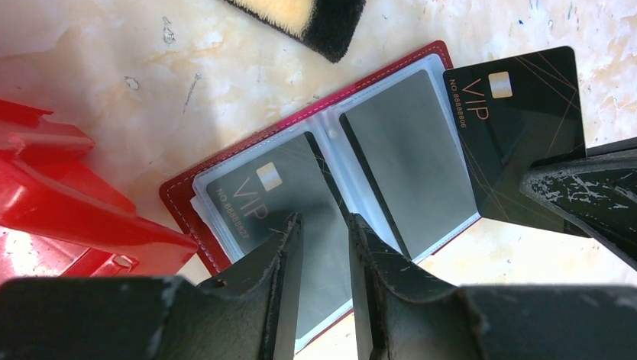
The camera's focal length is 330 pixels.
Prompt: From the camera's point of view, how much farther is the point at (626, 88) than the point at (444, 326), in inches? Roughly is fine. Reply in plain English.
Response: The depth offset of the point at (626, 88) relative to the point at (444, 326) is 8 inches.

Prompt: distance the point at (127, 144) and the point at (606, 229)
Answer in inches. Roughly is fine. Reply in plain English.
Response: The estimated distance from the point at (606, 229) to the point at (127, 144) is 8 inches.

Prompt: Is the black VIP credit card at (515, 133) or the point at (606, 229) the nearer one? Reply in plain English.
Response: The nearer to the camera, of the black VIP credit card at (515, 133) and the point at (606, 229), is the point at (606, 229).

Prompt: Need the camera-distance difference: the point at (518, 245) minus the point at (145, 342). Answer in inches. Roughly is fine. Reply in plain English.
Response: The depth of the point at (518, 245) exceeds that of the point at (145, 342) by 7 inches.

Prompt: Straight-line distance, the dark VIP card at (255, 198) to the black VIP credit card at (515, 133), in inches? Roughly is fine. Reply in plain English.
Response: The dark VIP card at (255, 198) and the black VIP credit card at (515, 133) sit about 5 inches from each other.

